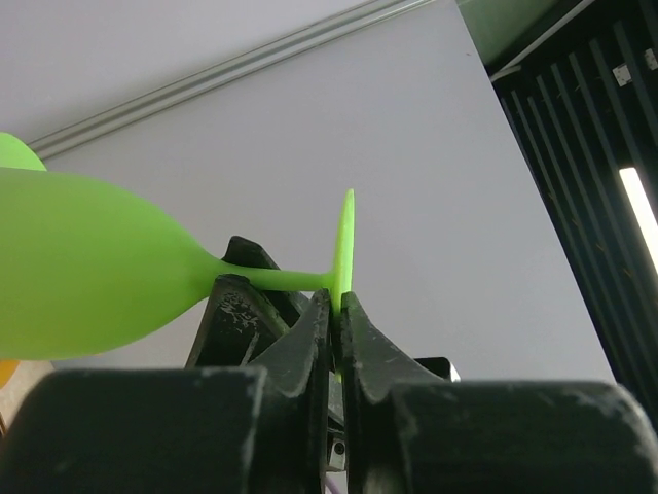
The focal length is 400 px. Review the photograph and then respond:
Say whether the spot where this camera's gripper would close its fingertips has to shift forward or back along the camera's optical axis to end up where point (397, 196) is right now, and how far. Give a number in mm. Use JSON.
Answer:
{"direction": "forward", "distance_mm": 592}

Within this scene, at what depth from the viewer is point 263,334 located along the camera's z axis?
16.5cm

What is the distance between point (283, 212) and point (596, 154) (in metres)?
1.89

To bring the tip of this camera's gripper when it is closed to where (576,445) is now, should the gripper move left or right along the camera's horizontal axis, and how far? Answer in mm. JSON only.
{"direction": "right", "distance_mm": 18}

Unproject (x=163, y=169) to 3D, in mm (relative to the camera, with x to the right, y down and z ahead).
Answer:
(-316, -145, 743)

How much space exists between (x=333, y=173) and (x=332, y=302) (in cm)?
62.2

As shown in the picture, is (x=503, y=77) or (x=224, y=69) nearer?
(x=224, y=69)

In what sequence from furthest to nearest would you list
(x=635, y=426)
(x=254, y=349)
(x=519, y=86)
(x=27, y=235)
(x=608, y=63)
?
(x=519, y=86) > (x=608, y=63) > (x=254, y=349) > (x=27, y=235) > (x=635, y=426)

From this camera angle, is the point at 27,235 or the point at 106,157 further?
the point at 106,157

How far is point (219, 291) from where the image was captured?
14.8 centimetres

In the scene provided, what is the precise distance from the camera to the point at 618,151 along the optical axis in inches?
72.09

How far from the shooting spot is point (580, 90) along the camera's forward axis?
1892 mm

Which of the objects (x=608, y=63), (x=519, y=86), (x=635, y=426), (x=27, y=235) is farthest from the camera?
(x=519, y=86)

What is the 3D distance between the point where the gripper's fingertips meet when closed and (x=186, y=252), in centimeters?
6.1

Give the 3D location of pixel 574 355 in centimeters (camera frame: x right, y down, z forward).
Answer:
(45.2, 20.3, 75.0)

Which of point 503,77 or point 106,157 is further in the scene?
point 503,77

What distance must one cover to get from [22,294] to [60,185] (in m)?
0.04

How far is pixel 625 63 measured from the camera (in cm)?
161.4

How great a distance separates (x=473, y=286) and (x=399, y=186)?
23.0 centimetres

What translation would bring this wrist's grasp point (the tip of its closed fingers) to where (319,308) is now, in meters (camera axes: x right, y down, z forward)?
(-0.006, -0.001, -0.027)

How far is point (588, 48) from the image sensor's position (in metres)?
1.79

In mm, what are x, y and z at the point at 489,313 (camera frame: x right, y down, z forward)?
(290, 122, 745)

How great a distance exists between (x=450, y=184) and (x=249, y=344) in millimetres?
640

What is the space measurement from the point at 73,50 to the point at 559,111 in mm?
2208

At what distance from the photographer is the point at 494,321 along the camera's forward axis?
2.447ft

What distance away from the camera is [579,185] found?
2134 mm

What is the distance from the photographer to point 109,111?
2.350ft
